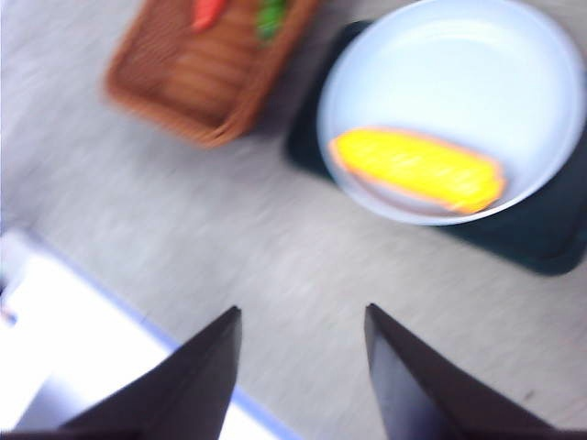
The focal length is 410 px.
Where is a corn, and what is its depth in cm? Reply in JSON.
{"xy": [433, 170], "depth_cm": 30.7}
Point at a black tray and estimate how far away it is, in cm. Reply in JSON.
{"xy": [541, 233], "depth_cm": 30.8}
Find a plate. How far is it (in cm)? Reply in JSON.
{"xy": [483, 75], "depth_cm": 34.8}
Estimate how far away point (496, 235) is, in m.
0.319
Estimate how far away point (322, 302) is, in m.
0.361
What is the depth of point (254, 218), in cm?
40.8
